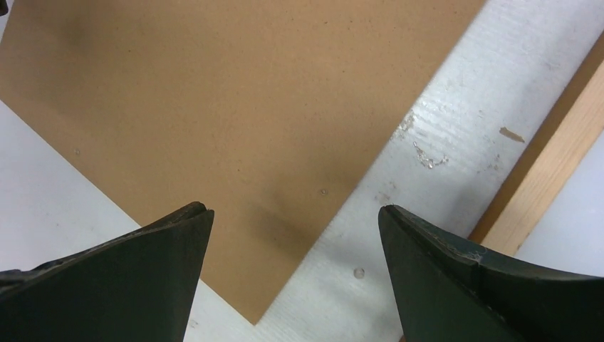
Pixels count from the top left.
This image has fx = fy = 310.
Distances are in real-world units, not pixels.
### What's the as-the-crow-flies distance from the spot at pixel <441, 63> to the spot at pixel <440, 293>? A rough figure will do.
around 12cm

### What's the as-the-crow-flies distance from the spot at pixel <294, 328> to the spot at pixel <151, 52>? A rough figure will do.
around 21cm

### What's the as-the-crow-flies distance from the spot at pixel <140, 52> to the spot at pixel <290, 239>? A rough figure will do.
around 16cm

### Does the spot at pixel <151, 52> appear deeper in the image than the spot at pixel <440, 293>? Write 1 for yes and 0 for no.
1

